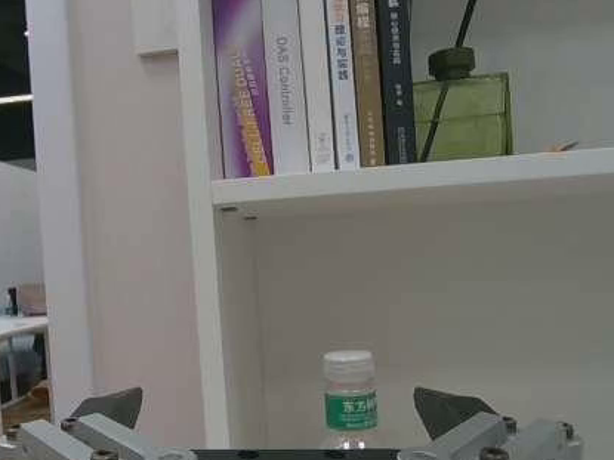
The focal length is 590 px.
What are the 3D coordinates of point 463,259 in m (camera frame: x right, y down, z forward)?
(0.172, 0.034, 0.665)

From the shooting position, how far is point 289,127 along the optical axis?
19.50 inches

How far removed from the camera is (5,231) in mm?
4961

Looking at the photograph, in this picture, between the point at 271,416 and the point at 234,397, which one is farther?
the point at 271,416

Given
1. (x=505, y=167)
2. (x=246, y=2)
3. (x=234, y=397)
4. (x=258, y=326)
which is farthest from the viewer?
(x=258, y=326)

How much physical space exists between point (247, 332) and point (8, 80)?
21.766 feet

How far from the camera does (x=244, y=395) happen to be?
20.64 inches

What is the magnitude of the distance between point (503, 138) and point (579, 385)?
30.3 centimetres

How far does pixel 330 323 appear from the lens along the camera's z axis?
2.189 ft

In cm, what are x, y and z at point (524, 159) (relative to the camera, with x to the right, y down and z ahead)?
(15.3, -5.0, 43.2)

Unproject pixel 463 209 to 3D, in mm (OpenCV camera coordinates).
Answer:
(171, -22, 666)

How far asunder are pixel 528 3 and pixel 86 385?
2.191 ft

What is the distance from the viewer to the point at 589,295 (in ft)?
2.169

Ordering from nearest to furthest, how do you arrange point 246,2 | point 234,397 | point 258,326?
point 234,397
point 246,2
point 258,326

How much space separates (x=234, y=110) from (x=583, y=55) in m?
0.408

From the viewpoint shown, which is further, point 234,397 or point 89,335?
point 89,335

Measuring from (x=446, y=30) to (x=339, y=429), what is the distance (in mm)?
459

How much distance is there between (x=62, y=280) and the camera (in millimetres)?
680

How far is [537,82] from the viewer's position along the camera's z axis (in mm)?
672

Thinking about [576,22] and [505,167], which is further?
[576,22]

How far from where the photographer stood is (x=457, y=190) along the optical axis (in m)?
0.471

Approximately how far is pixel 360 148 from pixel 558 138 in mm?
294

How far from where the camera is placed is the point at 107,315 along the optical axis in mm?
687
